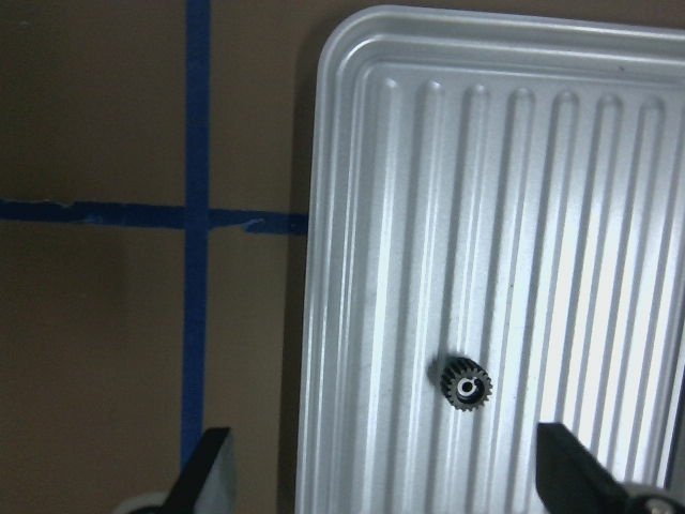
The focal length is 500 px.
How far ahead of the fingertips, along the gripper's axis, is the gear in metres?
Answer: 0.066
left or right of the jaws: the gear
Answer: right
